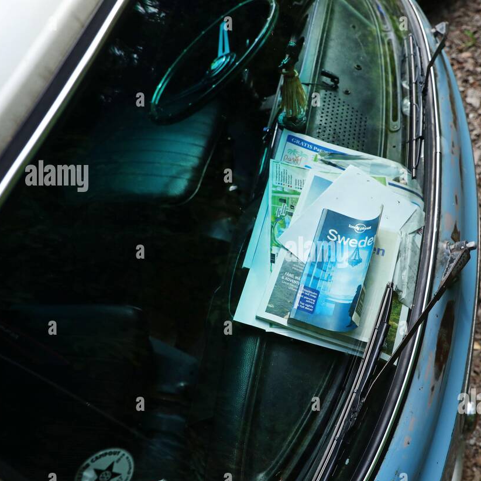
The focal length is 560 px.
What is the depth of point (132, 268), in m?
0.898
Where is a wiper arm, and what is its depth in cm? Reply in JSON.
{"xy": [370, 364], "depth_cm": 79.6}
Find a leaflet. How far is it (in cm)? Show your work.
Location: (346, 203)
Opposite edges: (278, 238), (395, 192)
Size in pixels = √((395 − 278)² + (238 − 192)²) = 126 px
Actual size ≈ 22.1 cm
Distance from the camera = focal length × actual size / size in pixels = 560 × 22.1 / 126 = 98.2 cm
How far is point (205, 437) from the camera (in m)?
0.851
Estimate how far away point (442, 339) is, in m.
0.863
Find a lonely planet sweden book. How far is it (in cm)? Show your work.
Location: (335, 274)
Opposite edges: (318, 327), (351, 217)
Size in pixels = √((351 − 318)² + (327 − 217)²) = 115 px
Actual size ≈ 18.8 cm
Distance from the camera = focal length × actual size / size in pixels = 560 × 18.8 / 115 = 91.5 cm
